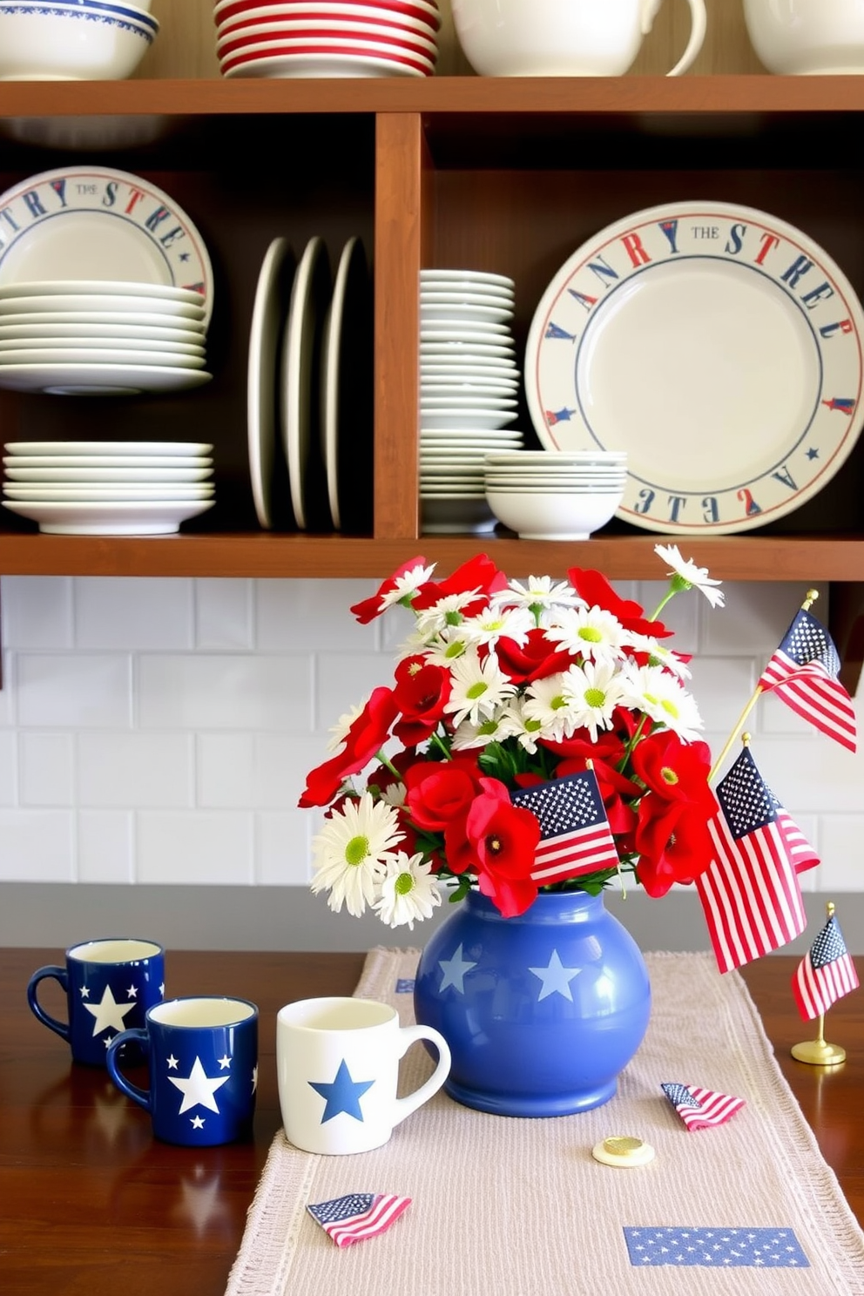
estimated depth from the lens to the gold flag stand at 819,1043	6.2 ft
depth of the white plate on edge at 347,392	7.1 ft
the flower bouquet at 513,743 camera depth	5.6 ft
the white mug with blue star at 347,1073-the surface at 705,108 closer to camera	the white mug with blue star at 347,1073
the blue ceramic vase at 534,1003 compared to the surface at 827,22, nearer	the blue ceramic vase at 534,1003
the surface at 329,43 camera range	6.6 ft
